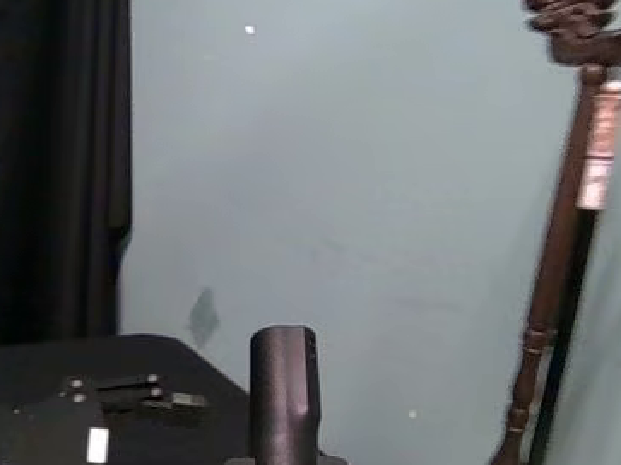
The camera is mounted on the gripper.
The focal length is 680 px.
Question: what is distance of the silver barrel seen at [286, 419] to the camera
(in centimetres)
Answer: approximately 15.8 cm

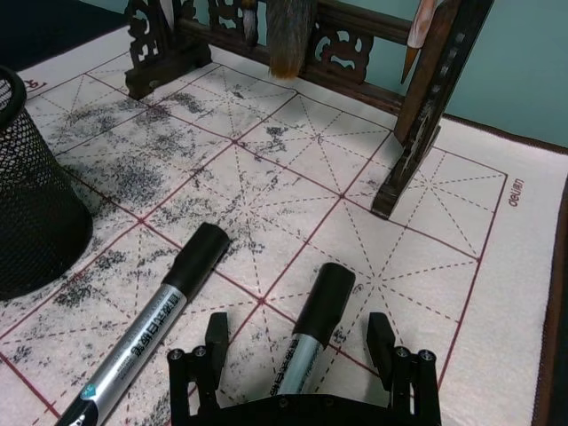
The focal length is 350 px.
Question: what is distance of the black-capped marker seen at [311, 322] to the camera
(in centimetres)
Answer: approximately 17.9 cm

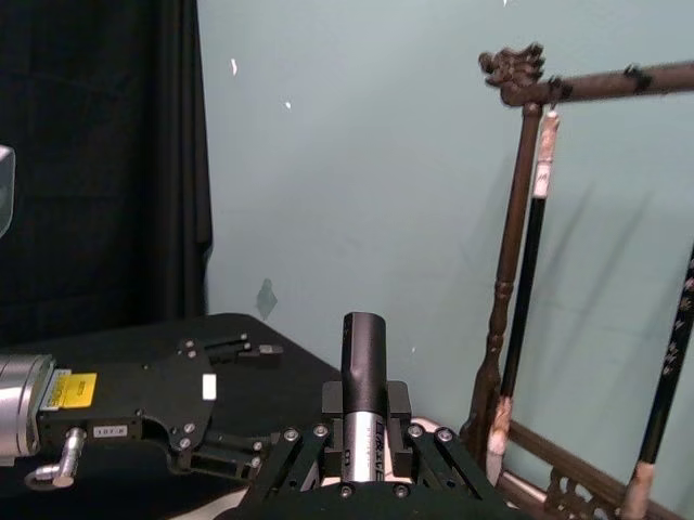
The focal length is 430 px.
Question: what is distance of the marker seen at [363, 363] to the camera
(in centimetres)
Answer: approximately 16.2 cm

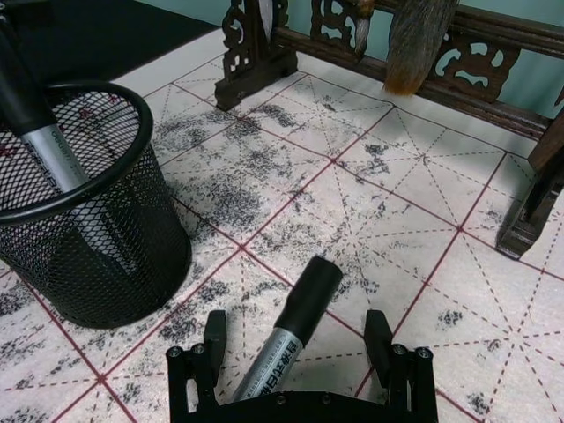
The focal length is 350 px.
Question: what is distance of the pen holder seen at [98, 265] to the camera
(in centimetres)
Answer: approximately 15.4 cm

